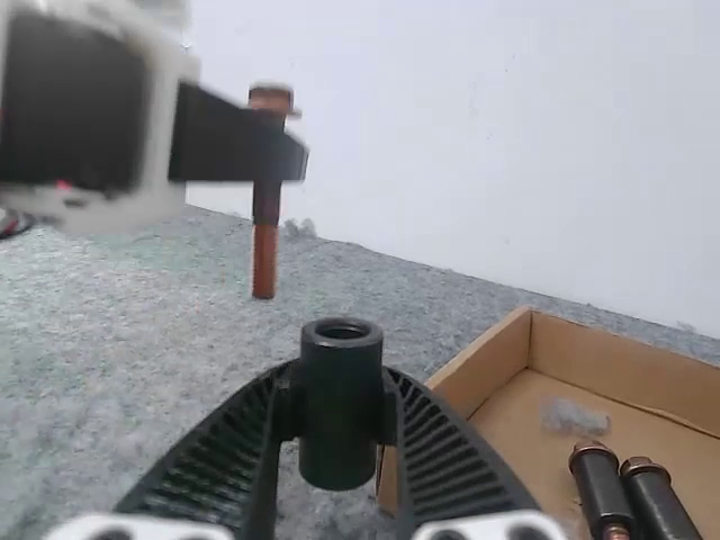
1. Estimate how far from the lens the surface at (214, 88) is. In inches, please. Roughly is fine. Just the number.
22
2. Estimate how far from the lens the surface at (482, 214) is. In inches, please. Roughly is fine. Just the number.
18
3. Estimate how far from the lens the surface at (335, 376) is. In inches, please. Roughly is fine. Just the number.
4
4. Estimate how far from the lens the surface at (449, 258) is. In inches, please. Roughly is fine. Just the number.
19
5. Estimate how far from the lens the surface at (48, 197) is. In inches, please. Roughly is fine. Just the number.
4
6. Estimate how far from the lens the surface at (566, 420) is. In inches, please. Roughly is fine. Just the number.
10
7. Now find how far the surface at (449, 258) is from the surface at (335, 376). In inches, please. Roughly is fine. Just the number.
15
